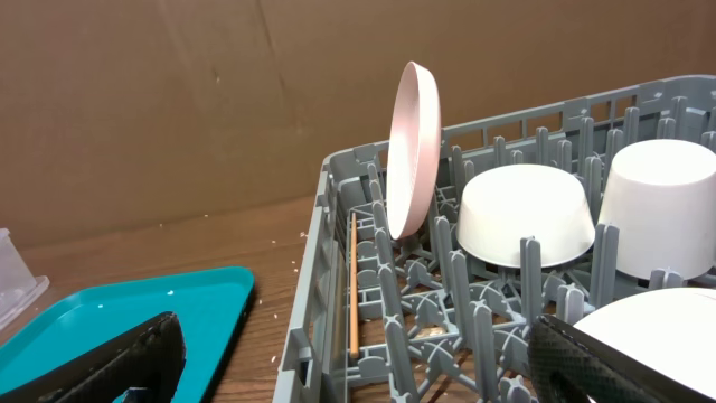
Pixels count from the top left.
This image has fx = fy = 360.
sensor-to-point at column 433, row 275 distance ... 0.37 meters.
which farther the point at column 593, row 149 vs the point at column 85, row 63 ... The point at column 85, row 63.
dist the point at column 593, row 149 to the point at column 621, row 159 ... 0.25 meters.
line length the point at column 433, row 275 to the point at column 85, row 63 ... 0.62 meters.
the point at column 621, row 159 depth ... 0.26 meters.
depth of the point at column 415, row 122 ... 0.39 meters.
